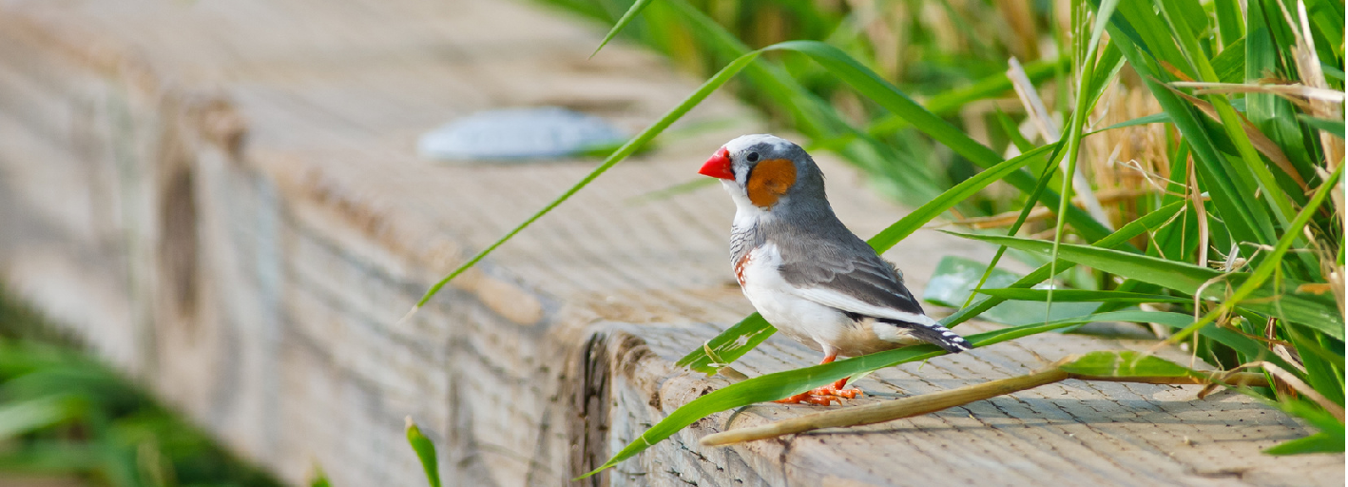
Prompt: How far from the camera would you say the small bird @ x=812, y=263 is? Answer in cm.
Response: 62.2 cm.

Prompt: Determine whether the green grass blade @ x=838, y=371 is positioned at a distance of less than 100 cm from the camera. Yes or no?
Response: Yes.

Prompt: How much distance separates the camera from the dry straw stem @ x=951, y=400? Answer in cm.
Response: 60.5 cm.

